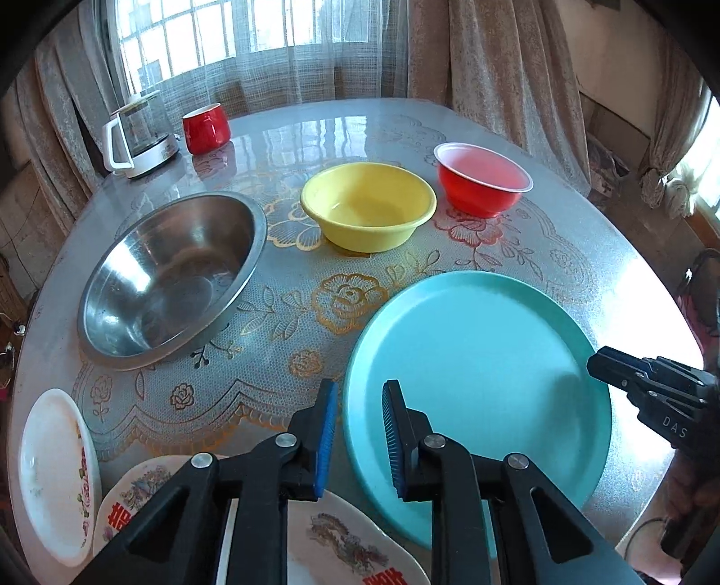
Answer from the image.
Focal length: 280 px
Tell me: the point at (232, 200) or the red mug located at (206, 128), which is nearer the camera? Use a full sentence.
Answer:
The nearer to the camera, of the point at (232, 200) and the red mug located at (206, 128), is the point at (232, 200).
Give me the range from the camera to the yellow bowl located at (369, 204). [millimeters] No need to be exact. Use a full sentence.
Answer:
The camera sees the yellow bowl located at (369, 204) at a depth of 267 mm.
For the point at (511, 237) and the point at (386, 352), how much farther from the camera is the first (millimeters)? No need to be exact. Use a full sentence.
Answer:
Taking the point at (386, 352) as the reference, the point at (511, 237) is farther away by 80 mm.
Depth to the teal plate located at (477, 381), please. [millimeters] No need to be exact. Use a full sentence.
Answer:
Along the camera's viewing axis, the teal plate located at (477, 381) is 167 mm out.
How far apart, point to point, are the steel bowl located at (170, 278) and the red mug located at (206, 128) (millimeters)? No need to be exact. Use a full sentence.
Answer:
The Euclidean distance from the steel bowl located at (170, 278) to the red mug located at (206, 128) measures 346 mm.
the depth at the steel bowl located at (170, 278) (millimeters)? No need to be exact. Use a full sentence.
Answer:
From the lens, the steel bowl located at (170, 278) is about 212 mm away.
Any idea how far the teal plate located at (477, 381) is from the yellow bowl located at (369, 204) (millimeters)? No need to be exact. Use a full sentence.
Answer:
Measured in 3D, the distance from the teal plate located at (477, 381) to the yellow bowl located at (369, 204) is 197 mm.
